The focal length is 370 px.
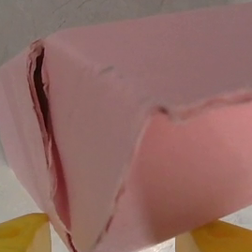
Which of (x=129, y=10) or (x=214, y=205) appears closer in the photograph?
(x=214, y=205)

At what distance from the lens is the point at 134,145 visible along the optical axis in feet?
0.201

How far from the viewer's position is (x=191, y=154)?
68mm

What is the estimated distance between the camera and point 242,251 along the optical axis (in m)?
0.073

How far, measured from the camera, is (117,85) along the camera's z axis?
63 mm

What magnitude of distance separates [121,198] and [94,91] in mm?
20

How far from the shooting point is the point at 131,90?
62mm

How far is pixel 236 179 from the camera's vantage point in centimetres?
7.7

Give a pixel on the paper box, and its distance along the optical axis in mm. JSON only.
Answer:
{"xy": [218, 84], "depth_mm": 65}

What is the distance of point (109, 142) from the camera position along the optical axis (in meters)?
0.066

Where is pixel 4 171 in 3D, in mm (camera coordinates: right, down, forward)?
(-53, 20, 159)

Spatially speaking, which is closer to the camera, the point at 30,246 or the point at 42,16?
the point at 30,246

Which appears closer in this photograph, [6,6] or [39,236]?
[39,236]

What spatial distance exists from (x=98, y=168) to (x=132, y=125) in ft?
0.048

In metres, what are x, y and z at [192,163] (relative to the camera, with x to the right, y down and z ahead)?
(0.012, 0.007, 0.069)

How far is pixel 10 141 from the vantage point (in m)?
0.136

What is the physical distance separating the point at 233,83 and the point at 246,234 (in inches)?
1.36
